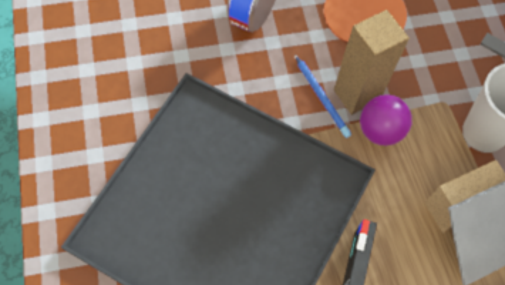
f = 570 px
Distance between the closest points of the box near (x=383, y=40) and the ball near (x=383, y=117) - 6 mm
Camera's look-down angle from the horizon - 65°
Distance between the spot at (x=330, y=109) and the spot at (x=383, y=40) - 122 mm
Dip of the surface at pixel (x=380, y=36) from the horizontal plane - 0°
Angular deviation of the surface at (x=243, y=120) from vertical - 90°
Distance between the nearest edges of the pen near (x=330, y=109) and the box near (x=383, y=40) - 14 mm
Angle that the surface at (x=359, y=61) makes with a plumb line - 0°
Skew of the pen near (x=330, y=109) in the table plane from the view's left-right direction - 62°
